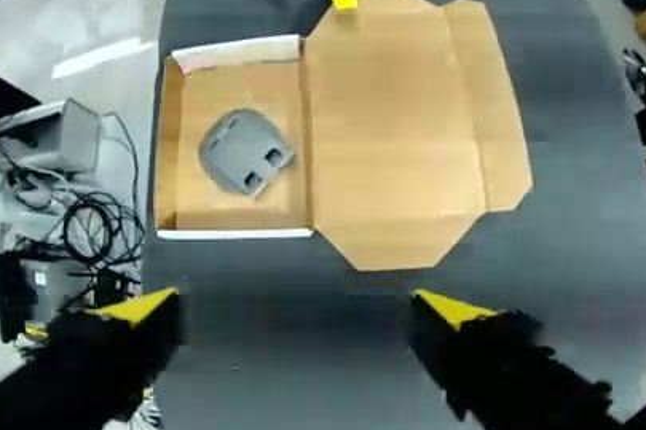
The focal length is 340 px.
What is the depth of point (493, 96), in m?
0.244
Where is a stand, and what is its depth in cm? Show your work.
Position in the image: (244, 150)
Edge pixels: (214, 181), (272, 123)
Span in the image = √((272 - 214)² + (181 - 123)²) = 82 px
Actual span ≈ 8.4 cm
Distance = focal length × actual span / span in the image = 340 × 8.4 / 82 = 34.8 cm
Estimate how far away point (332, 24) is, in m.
0.312
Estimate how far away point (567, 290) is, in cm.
27.2
